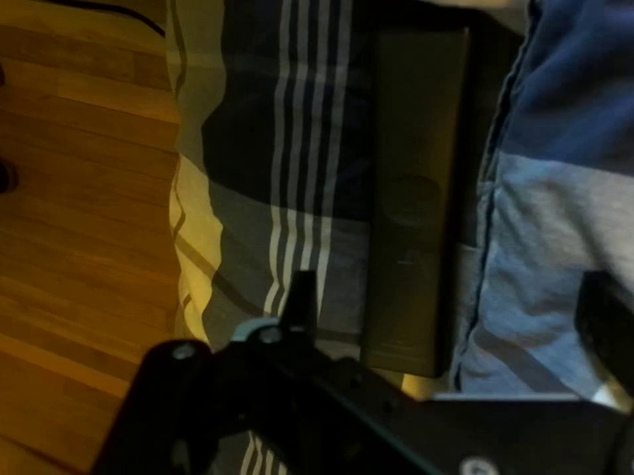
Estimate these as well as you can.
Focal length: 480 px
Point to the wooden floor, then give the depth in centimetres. (73, 218), 121.5 centimetres
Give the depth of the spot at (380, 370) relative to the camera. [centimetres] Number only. 29.1
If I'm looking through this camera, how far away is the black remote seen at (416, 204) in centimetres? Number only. 24.3
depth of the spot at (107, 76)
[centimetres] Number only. 105.8
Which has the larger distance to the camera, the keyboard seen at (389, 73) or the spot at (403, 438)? No keyboard in this image
